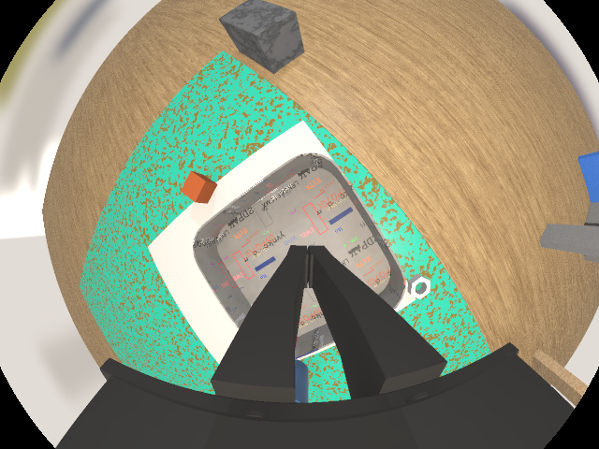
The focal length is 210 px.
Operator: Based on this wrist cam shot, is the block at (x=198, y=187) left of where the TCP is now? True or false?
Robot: True.
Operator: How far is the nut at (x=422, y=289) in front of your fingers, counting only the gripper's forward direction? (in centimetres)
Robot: Something like 10.1 centimetres.
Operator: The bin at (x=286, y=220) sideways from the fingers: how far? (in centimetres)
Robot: I'd say 2.0 centimetres left.
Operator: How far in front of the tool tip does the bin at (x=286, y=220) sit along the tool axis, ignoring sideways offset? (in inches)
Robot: About 6.1 inches, forward only.
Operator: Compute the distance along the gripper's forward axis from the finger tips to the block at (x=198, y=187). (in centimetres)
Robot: 15.2 centimetres more.
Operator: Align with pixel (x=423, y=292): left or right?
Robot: Right, judging by the image.
